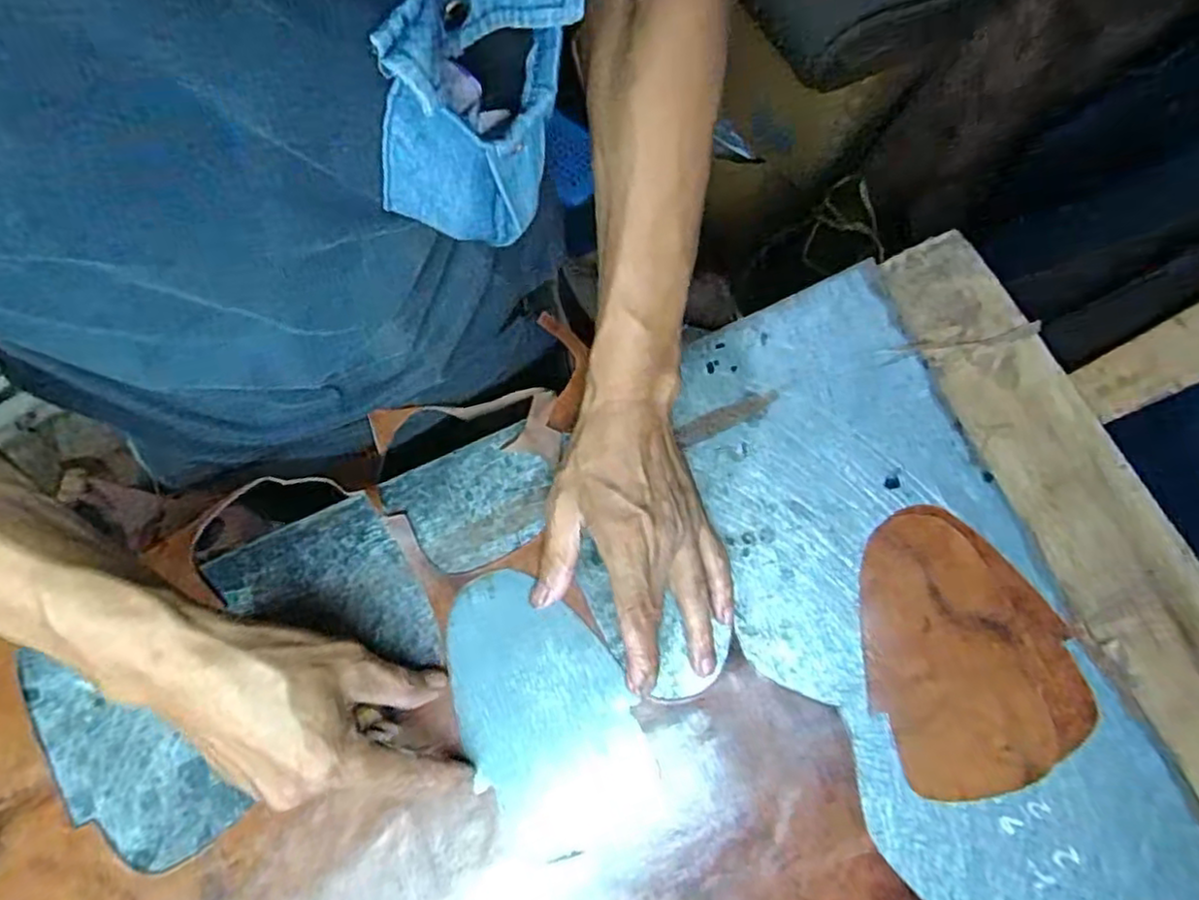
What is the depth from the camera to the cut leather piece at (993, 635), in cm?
39.4
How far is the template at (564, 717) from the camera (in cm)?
38.5
